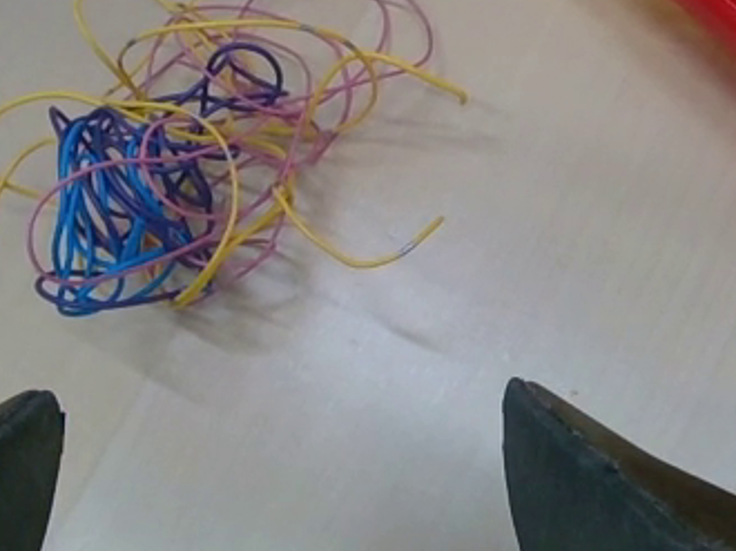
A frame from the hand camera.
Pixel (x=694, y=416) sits 21.7 cm from the camera.
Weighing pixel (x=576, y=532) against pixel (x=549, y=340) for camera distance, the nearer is pixel (x=576, y=532).
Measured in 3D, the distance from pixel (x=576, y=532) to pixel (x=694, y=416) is 11.8 cm.
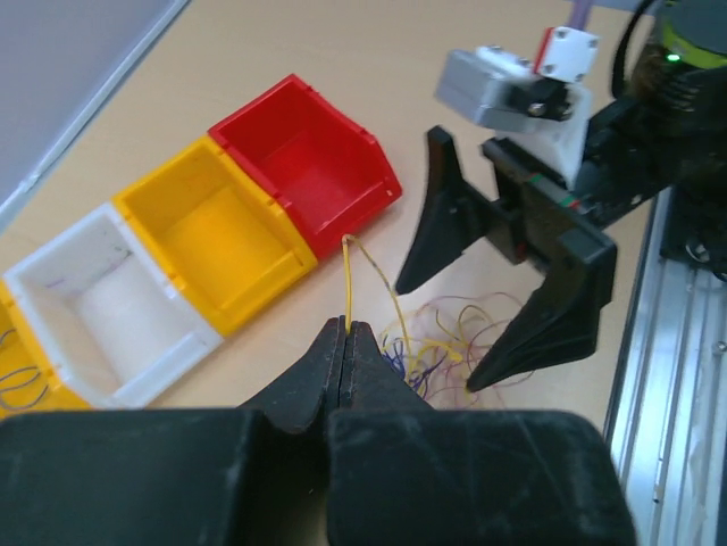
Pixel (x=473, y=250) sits 48.2 cm from the camera.
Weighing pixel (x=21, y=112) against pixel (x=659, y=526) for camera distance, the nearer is pixel (x=659, y=526).
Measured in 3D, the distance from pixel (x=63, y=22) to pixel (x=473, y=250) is 58.3 cm.
